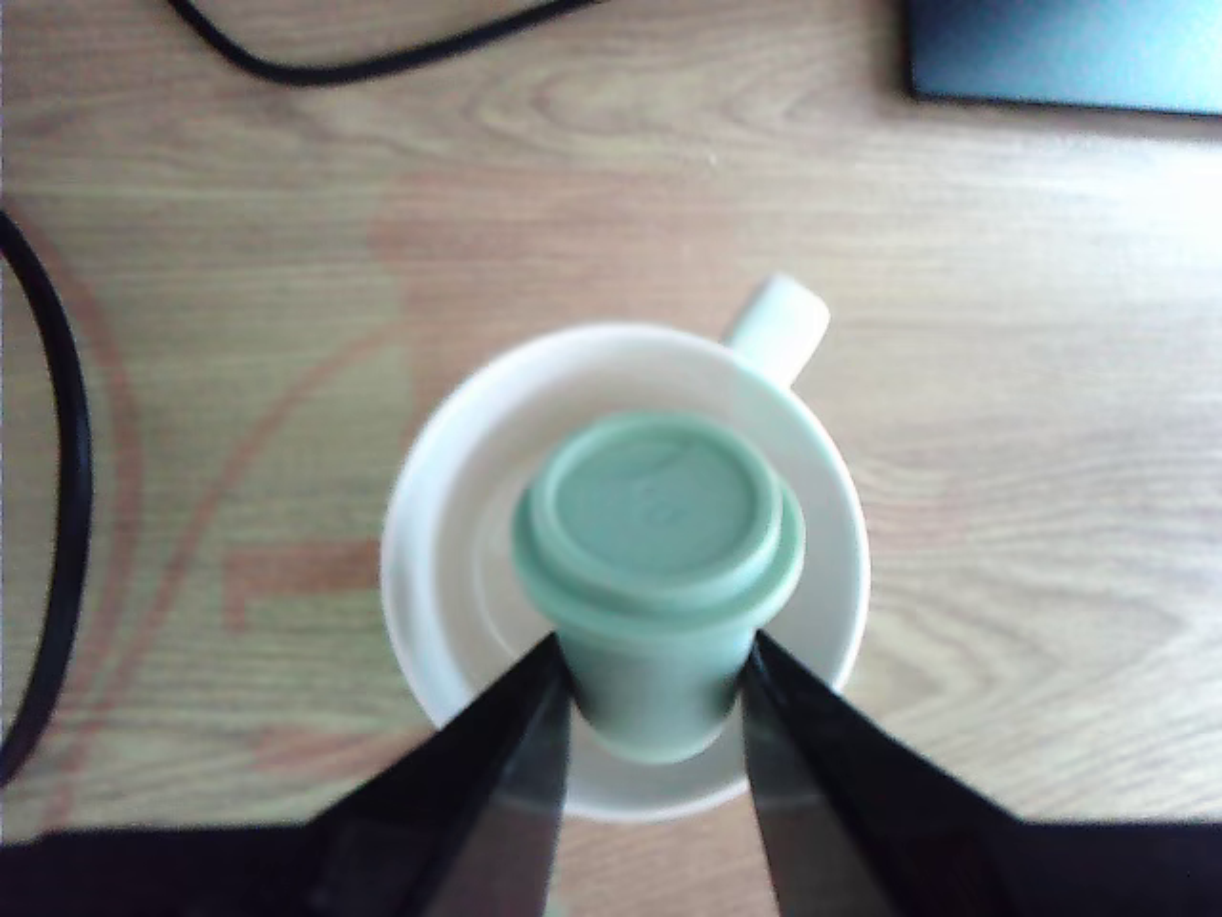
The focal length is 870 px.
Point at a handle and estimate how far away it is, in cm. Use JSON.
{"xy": [779, 321], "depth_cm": 16.7}
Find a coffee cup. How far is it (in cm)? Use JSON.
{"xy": [443, 501], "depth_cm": 16.4}
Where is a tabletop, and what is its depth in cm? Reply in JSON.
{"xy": [993, 344], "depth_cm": 24.5}
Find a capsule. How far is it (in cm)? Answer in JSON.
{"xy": [655, 516], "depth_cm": 8.9}
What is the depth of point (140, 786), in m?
0.206
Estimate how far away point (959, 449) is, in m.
0.239
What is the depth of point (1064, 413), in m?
0.244
